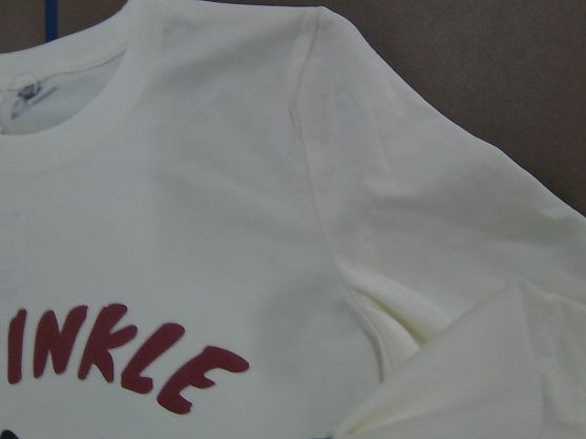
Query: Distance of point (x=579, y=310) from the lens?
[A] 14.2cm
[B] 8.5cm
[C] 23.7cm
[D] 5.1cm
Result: C
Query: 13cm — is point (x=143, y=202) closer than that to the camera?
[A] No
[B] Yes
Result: A
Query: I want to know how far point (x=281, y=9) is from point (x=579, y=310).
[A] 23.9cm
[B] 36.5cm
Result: A
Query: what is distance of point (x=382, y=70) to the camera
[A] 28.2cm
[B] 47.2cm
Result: A
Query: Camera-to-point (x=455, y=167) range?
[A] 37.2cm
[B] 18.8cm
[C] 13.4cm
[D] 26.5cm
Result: D
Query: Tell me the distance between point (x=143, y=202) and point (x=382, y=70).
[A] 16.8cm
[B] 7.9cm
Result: A
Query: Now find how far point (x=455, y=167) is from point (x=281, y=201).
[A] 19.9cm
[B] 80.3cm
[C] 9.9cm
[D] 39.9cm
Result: C
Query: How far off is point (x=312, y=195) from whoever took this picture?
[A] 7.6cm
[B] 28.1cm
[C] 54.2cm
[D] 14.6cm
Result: B
